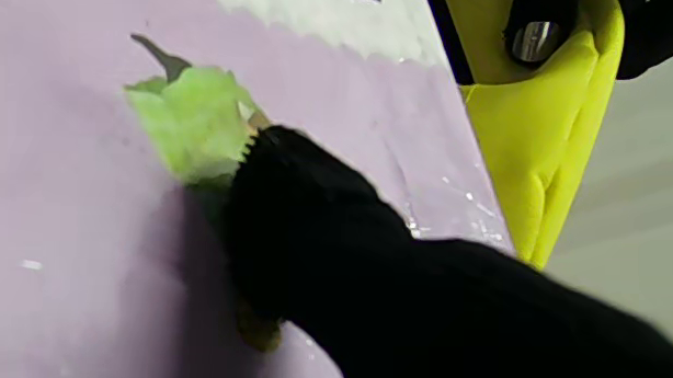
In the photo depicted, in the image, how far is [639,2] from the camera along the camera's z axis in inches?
10.59

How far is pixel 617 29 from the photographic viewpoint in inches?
10.01

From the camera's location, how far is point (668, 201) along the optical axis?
702mm

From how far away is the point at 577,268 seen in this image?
0.698 metres

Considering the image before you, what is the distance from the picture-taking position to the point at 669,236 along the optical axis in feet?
2.221

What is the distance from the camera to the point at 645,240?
68.6 centimetres

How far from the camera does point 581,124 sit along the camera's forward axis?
0.240 metres

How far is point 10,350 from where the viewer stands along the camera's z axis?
7.3cm
